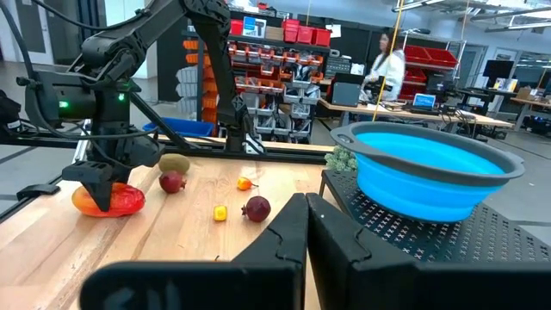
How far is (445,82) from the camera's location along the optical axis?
175.73 inches

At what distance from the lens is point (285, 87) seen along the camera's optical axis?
95.99 inches

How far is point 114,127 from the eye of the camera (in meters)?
0.439

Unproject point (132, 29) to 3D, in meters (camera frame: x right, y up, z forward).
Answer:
(-0.231, 0.204, 0.440)

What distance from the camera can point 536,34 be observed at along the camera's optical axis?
4.701 metres

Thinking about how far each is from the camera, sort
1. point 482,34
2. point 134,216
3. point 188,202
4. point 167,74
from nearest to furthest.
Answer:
point 134,216
point 188,202
point 167,74
point 482,34

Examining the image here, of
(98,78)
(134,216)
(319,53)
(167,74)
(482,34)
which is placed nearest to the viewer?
(98,78)

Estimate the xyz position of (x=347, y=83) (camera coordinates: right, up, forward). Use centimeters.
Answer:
(60.1, 63.8, 238.1)

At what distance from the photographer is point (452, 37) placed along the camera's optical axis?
5.014 m

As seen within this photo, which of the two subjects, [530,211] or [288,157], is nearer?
[288,157]

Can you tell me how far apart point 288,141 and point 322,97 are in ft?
1.716

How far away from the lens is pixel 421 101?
8.893 ft

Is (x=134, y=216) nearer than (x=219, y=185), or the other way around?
(x=134, y=216)

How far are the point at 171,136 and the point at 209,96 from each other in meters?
2.210

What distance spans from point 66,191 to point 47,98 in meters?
0.273

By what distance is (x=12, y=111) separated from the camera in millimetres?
724

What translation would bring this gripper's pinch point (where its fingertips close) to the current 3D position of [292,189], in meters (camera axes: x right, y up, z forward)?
(0.026, -0.057, 0.567)

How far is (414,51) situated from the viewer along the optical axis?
4.668 meters

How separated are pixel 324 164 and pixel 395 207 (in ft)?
1.725

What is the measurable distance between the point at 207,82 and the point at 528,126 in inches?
239.49

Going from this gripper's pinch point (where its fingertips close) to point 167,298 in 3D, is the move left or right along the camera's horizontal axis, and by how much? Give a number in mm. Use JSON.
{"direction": "left", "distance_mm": 25}

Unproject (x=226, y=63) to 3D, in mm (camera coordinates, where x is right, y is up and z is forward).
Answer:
(-119, 223, 658)

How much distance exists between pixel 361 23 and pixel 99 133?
5.144 m

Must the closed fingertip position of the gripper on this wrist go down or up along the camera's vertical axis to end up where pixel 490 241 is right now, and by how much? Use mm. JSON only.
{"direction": "down", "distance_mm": 74}

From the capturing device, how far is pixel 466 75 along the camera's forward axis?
16.614 ft

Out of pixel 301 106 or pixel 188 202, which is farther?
pixel 301 106

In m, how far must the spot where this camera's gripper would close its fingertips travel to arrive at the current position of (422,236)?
0.252
